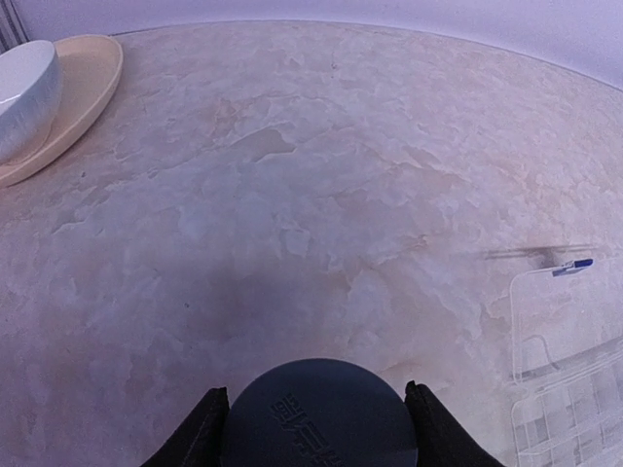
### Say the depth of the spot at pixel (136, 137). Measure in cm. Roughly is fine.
23 cm

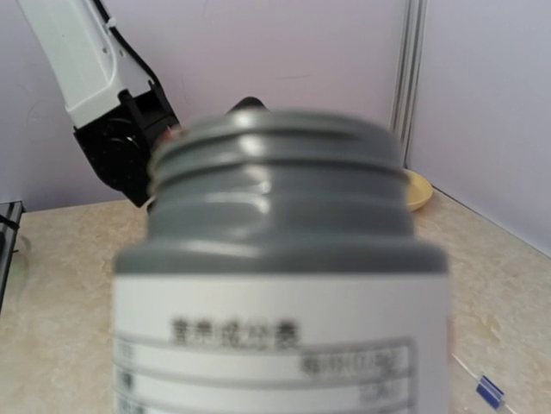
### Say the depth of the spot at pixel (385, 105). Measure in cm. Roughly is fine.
89 cm

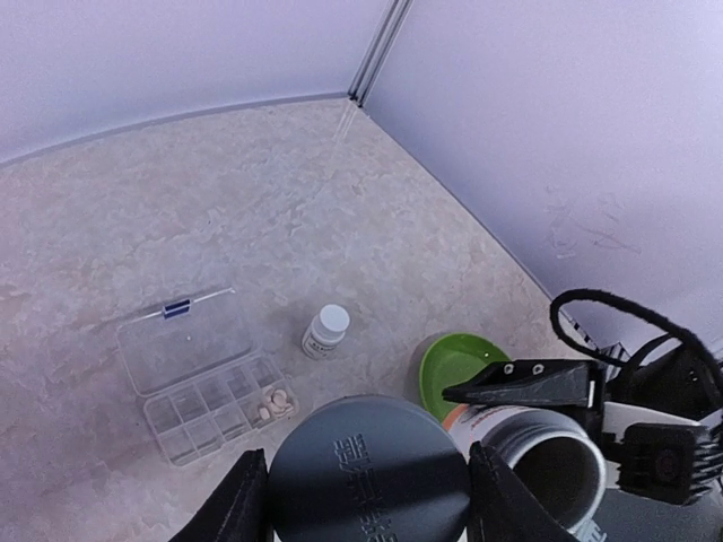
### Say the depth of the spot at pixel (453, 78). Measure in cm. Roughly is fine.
67 cm

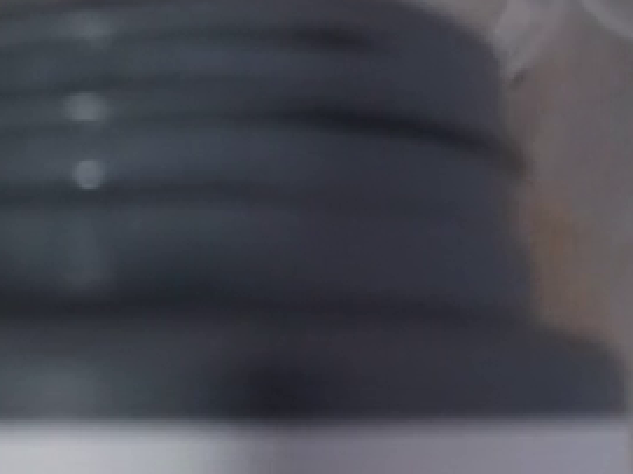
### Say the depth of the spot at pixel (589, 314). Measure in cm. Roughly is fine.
15 cm

